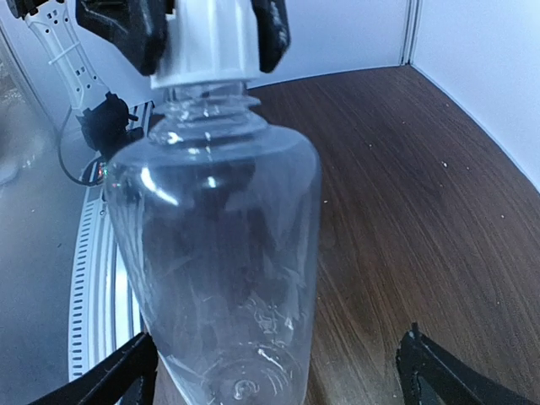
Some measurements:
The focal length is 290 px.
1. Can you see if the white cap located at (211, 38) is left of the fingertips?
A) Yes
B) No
A
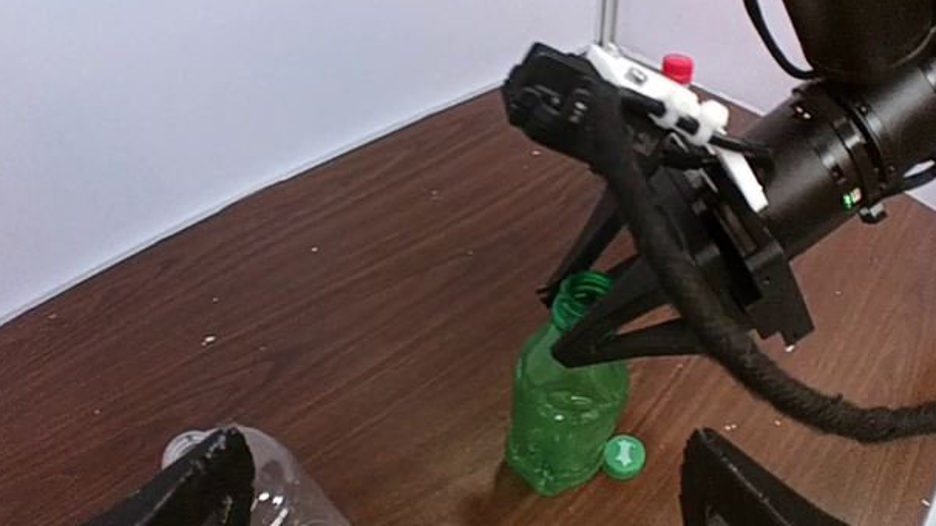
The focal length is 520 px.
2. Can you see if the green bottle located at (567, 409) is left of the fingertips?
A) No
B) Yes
A
